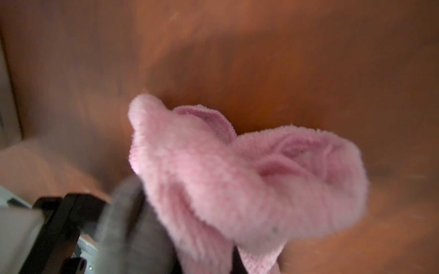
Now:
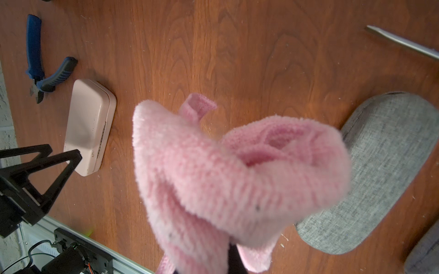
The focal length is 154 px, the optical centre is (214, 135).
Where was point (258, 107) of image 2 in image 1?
[318, 38]
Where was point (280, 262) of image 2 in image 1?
out of view
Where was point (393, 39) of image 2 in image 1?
out of view
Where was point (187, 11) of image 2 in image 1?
out of view
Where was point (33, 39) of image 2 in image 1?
out of view
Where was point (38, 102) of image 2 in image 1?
out of view
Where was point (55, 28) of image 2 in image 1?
out of view
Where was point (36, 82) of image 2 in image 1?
out of view
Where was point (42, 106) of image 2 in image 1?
out of view
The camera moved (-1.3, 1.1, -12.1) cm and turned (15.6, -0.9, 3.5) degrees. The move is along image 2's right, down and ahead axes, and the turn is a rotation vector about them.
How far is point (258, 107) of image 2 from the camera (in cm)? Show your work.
Same point in image 1: (318, 38)
Lens distortion: small, but non-square pixels can throw off triangulation
Estimated depth ≈ 19.1 cm
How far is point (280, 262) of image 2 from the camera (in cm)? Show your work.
Same point in image 1: out of view, so can't triangulate
Estimated depth ≈ 22.0 cm
